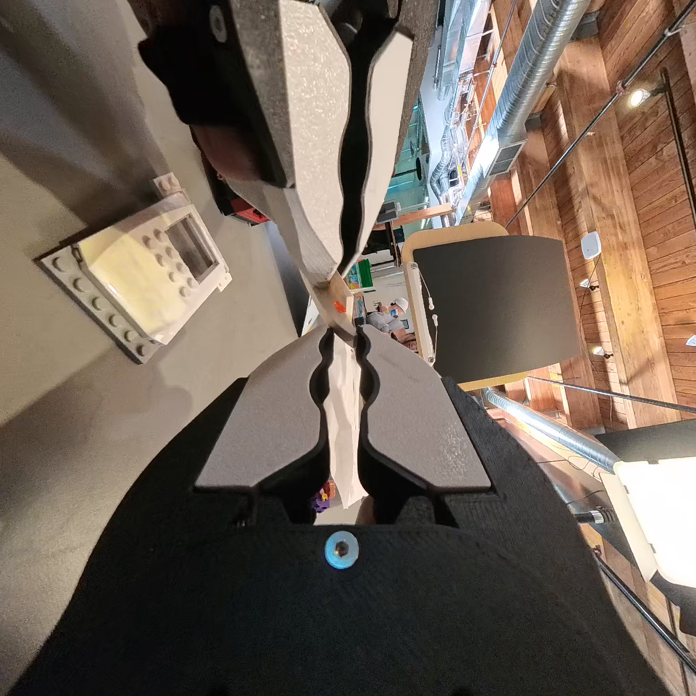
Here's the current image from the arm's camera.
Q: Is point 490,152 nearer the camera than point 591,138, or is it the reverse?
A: Point 591,138.
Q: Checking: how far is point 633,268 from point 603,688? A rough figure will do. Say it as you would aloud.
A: Four hundred seven centimetres.
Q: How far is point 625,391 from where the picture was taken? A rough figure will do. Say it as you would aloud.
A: Three hundred centimetres.
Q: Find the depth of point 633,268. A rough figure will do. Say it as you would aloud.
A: Two hundred eighty-eight centimetres.
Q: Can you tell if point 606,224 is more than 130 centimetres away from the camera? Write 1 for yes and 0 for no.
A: 1
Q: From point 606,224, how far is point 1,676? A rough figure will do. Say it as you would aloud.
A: Four hundred thirteen centimetres.
